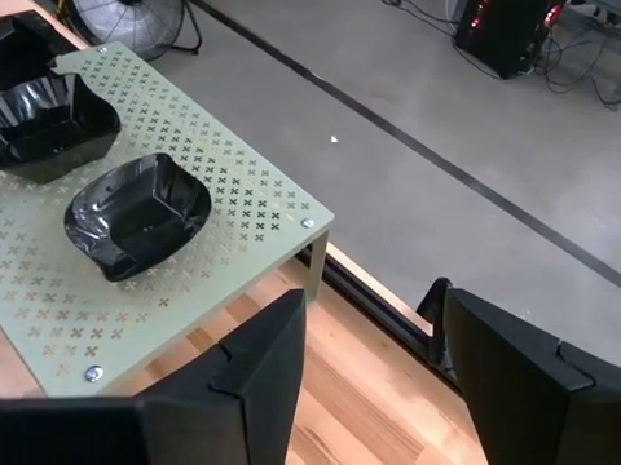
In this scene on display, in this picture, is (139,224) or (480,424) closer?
(480,424)

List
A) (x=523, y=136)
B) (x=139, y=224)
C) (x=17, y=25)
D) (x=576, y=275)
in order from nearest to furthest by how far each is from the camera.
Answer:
(x=139, y=224) < (x=17, y=25) < (x=576, y=275) < (x=523, y=136)

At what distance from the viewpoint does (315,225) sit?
0.327 metres

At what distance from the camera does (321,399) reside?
1.246ft

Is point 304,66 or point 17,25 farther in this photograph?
point 304,66

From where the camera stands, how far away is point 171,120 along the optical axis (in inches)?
15.12

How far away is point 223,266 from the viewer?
0.970ft

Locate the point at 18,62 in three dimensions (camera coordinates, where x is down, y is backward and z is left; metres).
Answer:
(-0.146, -0.377, 0.249)

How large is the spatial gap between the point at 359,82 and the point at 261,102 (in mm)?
575

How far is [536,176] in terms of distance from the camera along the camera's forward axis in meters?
1.968

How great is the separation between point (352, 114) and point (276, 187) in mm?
1855

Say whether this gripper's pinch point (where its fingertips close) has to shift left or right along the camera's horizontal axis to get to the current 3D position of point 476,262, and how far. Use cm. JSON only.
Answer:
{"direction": "right", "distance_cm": 63.4}

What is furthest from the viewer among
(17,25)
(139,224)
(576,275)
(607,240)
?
(607,240)

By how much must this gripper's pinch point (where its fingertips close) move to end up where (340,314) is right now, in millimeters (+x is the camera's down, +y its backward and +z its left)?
(66, -326, -13)

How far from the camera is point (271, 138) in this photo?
192.6 cm

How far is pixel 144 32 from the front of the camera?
1.964 m

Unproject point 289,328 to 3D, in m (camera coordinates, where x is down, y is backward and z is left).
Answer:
(0.019, -0.084, 0.004)

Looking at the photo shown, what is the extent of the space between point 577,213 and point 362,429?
1.908 meters

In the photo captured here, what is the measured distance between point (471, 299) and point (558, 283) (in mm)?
1768

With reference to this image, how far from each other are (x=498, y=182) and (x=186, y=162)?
1843 mm

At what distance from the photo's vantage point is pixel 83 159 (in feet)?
1.080

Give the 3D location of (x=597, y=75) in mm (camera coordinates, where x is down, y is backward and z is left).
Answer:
(-1037, -2612, -1885)

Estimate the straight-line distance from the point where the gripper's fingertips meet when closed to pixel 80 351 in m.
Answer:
0.213

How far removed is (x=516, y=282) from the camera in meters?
1.565

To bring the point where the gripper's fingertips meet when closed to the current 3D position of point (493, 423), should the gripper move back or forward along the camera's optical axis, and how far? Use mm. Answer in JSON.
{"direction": "back", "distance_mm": 30}

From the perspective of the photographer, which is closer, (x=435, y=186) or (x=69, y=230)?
(x=69, y=230)

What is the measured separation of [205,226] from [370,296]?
0.650 feet
